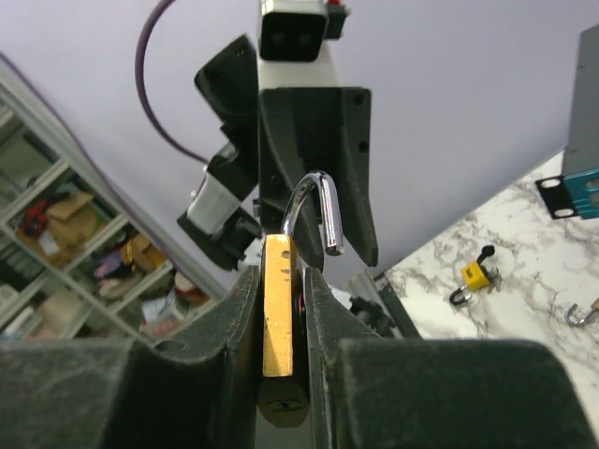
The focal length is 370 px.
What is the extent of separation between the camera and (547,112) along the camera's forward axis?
808 millimetres

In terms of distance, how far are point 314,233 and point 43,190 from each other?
2311 millimetres

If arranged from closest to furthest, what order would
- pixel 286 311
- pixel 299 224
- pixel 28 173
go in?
1. pixel 286 311
2. pixel 299 224
3. pixel 28 173

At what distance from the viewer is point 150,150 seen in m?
0.735

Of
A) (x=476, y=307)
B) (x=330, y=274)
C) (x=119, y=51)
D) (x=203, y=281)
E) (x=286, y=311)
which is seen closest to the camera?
(x=286, y=311)

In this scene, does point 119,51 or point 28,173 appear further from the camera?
point 28,173

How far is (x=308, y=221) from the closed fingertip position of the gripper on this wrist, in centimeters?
6.9

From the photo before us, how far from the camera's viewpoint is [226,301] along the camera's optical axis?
0.104m

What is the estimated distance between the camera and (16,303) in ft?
6.659

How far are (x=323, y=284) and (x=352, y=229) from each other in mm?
121

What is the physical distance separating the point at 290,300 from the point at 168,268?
228.3cm

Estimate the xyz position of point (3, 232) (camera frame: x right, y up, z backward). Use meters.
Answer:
(-1.764, -0.035, -2.143)

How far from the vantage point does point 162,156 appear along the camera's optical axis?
742 millimetres

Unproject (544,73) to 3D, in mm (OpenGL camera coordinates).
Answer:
(518, 328, -777)

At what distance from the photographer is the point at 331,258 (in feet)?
2.951

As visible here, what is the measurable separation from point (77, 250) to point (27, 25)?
178.5 cm

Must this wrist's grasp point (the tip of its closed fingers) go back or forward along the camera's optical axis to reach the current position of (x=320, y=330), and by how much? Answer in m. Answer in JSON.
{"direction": "back", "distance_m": 0.065}

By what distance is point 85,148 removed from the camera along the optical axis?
72.0 centimetres

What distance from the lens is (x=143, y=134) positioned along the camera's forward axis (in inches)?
28.46

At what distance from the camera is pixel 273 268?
0.399 feet

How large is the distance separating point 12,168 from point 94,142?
1.973 meters

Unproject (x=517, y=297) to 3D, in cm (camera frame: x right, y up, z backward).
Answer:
(34.7, -11.5, -58.8)

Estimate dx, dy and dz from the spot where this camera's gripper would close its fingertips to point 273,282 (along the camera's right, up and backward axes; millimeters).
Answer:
(-3, 2, 31)

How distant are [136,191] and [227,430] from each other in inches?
30.80

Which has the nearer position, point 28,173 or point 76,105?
point 76,105

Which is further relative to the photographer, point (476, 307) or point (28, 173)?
point (28, 173)

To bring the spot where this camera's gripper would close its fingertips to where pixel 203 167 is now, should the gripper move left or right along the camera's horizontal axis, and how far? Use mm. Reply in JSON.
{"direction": "left", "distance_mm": 197}
